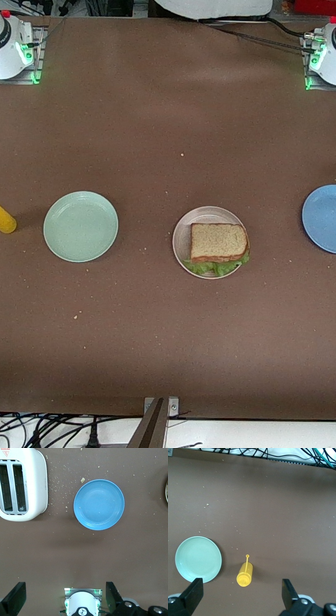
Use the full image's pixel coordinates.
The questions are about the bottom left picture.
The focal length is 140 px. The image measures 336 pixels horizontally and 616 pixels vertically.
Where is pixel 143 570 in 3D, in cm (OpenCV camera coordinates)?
(28.7, 18.6, 67.4)

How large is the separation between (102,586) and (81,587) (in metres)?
0.110

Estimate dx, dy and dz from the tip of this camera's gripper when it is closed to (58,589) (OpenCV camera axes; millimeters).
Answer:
(-115, 242, 540)

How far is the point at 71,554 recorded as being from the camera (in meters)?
0.632

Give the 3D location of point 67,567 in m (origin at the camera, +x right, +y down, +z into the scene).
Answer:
(-0.080, 0.171, 0.655)

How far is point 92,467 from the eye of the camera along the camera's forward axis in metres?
0.509

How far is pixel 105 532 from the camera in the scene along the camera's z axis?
60.0 cm

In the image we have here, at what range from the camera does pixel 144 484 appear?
0.537m

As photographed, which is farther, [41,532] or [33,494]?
[41,532]

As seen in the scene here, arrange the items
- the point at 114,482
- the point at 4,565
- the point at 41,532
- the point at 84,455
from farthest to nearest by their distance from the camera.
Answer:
the point at 4,565 > the point at 41,532 > the point at 114,482 > the point at 84,455

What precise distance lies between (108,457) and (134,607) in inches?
20.36

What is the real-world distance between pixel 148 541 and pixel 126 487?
0.859ft

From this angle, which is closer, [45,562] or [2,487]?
[2,487]

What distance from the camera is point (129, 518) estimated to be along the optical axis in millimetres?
581

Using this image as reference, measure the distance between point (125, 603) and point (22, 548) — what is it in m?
0.600

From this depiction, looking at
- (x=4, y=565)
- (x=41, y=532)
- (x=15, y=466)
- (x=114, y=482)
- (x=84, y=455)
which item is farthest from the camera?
(x=4, y=565)

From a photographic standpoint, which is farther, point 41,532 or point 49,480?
point 41,532

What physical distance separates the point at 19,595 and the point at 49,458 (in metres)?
0.496

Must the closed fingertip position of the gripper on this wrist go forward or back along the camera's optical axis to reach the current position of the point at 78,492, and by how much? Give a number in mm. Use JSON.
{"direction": "forward", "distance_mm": 356}

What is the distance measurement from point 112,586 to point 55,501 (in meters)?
0.469

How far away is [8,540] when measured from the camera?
1.958ft

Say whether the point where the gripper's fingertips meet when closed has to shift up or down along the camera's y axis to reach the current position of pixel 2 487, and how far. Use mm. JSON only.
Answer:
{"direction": "up", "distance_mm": 196}

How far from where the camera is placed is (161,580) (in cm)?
69.7

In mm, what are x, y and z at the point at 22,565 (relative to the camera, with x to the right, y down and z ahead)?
(-304, 166, 645)

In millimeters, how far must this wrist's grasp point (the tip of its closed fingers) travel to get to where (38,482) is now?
335

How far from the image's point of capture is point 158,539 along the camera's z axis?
0.620 m

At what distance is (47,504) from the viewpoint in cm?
53.0
